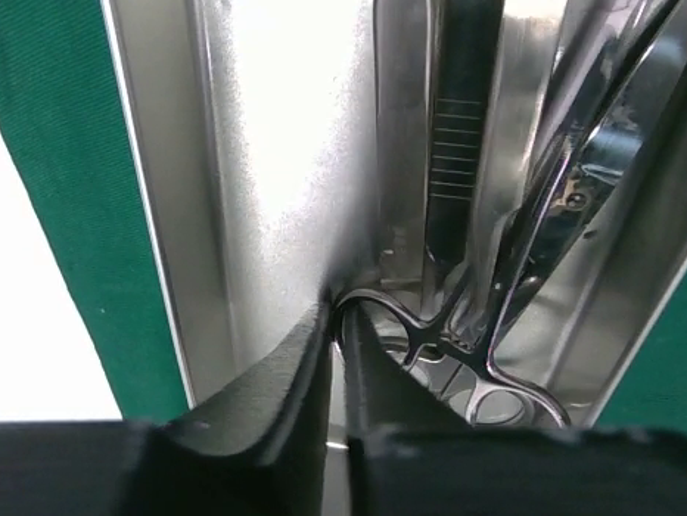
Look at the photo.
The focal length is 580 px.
- What distance separates pixel (37, 84) from the camera?
- Approximately 4.7 inches.
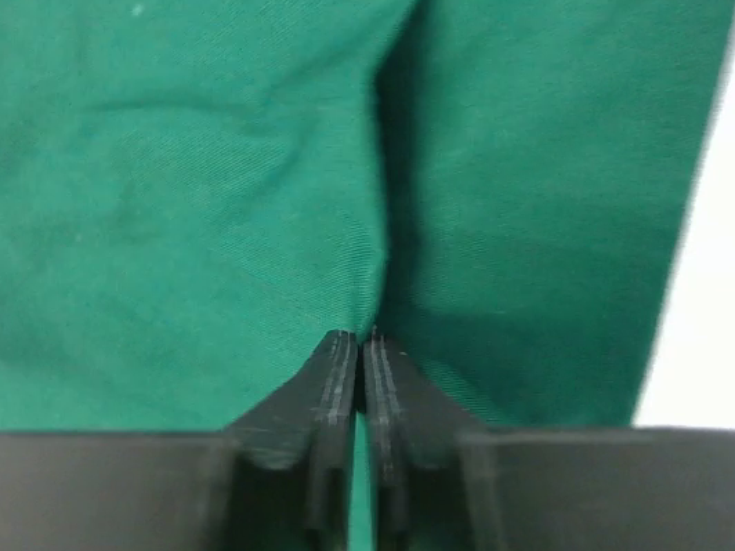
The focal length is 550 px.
- What distance separates pixel (253, 207) from the camera?
- Approximately 7.2 inches.
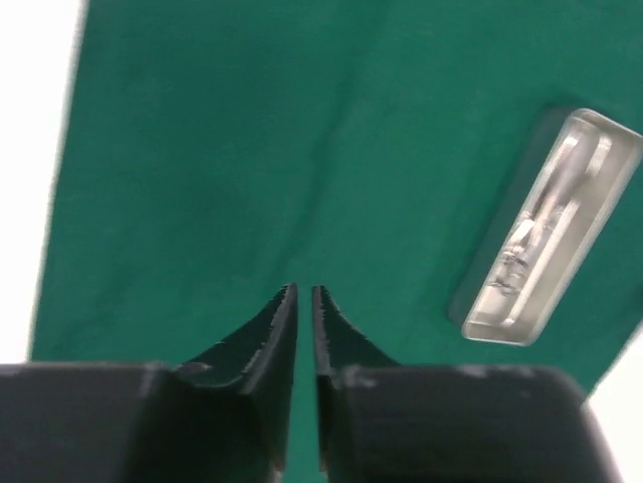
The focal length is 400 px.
- What distance separates pixel (373, 158) from the camera?
- Approximately 10.8 inches.
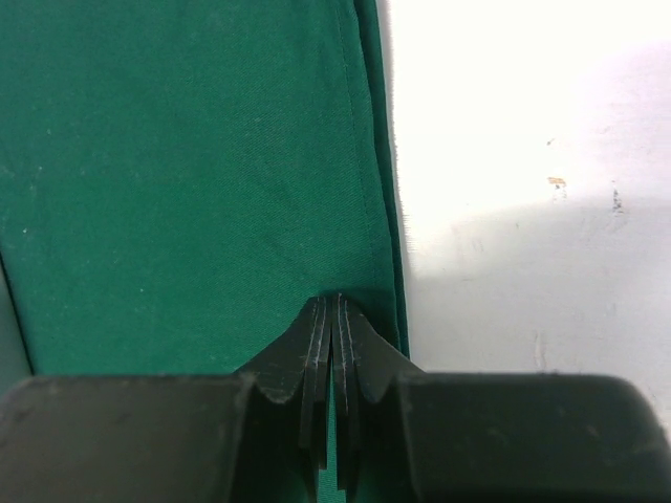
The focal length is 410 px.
- What distance separates pixel (87, 144) from the camera?
- Approximately 6.8 inches.
